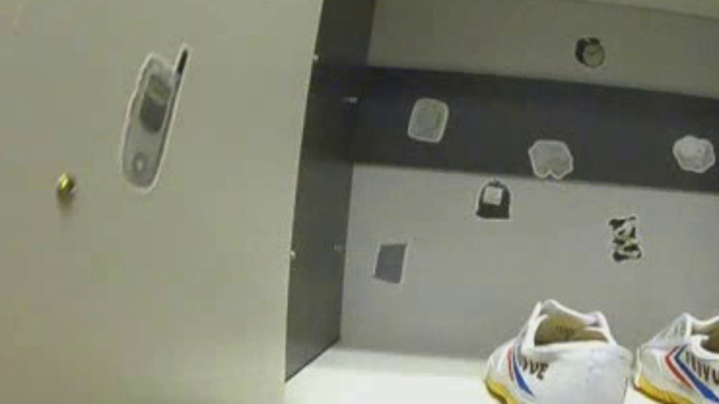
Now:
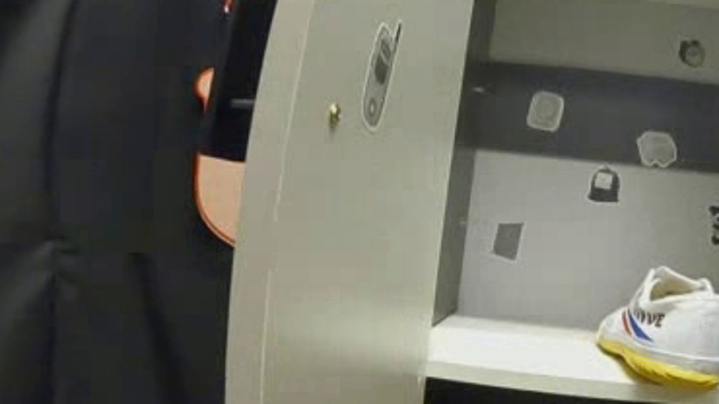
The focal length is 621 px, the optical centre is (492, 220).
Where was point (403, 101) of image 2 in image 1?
[200, 143]
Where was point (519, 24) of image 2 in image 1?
[399, 24]
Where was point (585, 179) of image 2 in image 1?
[473, 194]
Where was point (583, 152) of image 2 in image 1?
[471, 164]
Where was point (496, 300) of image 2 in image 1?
[380, 329]
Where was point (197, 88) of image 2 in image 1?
hidden
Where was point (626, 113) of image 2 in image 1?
[517, 121]
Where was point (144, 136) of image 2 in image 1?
hidden
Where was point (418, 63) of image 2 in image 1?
[225, 93]
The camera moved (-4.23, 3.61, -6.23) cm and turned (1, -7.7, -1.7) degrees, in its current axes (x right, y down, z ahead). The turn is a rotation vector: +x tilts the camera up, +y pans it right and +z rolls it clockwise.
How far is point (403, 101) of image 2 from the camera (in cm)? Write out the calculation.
Same point in image 1: (200, 143)
Lens distortion: too large to triangulate
Depth ~ 31.8 cm
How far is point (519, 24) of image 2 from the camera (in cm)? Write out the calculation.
Same point in image 1: (399, 24)
Lens distortion: too large to triangulate
Depth ~ 72.5 cm
